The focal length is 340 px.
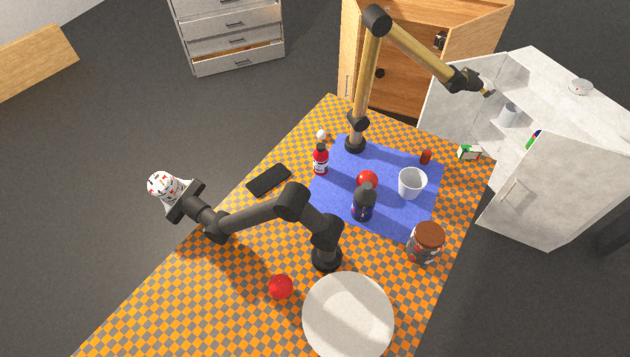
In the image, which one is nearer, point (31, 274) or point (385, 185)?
point (385, 185)

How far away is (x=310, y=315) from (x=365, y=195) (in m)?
0.35

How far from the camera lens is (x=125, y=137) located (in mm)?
2381

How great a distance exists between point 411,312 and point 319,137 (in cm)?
66.4

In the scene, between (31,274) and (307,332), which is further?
(31,274)

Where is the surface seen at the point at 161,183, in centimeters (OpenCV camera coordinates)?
(-44.9, 1.4, 98.5)

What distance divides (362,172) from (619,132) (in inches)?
42.92

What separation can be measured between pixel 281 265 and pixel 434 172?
2.002ft

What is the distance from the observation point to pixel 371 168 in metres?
1.18

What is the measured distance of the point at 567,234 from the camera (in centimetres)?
165.8

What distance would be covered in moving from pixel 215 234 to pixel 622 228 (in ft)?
6.48

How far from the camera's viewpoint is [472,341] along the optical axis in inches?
61.18

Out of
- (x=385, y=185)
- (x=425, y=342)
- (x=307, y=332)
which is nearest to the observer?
(x=307, y=332)

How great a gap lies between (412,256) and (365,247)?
13.7 centimetres

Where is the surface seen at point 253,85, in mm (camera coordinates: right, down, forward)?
(-497, -750, 2725)

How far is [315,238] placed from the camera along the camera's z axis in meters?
0.81

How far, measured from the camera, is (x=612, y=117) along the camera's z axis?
4.528 ft

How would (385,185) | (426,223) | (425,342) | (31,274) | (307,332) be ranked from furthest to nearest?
(31,274), (425,342), (385,185), (426,223), (307,332)

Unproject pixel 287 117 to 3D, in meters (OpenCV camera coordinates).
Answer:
(-0.206, -0.449, 2.490)

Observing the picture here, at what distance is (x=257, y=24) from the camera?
2.64m

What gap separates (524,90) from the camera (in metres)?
1.78

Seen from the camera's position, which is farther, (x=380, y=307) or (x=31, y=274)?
(x=31, y=274)

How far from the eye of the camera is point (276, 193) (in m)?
1.12
